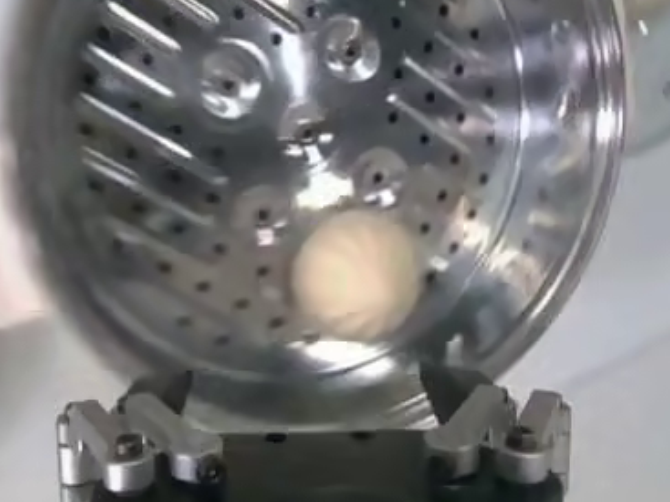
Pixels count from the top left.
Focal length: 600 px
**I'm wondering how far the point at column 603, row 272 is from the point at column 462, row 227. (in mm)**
About 306 mm apart.

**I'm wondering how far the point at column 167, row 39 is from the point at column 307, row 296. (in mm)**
About 156 mm apart.

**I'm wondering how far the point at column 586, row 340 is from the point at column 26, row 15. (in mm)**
About 578 mm apart.

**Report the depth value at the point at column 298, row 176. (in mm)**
It's about 341 mm away.

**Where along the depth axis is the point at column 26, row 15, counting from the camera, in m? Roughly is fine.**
The point at column 26, row 15 sits about 0.23 m away.

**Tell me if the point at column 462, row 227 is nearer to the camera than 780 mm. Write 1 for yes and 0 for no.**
1

